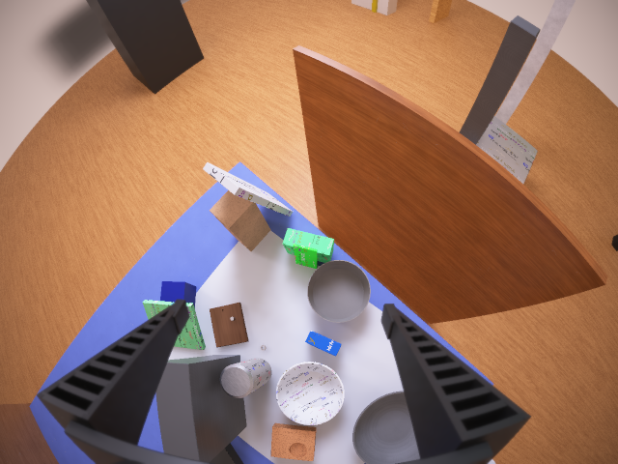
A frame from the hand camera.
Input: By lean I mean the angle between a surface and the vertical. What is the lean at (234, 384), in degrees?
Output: 90 deg
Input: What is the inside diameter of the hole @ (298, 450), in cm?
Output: 3.3 cm
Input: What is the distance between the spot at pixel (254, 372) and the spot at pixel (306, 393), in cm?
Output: 14.0 cm
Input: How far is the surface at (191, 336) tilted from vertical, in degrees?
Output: 53 deg
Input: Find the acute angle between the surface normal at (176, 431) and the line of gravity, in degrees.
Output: 0 deg
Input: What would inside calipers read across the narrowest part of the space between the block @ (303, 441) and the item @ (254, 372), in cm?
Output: 8.3 cm
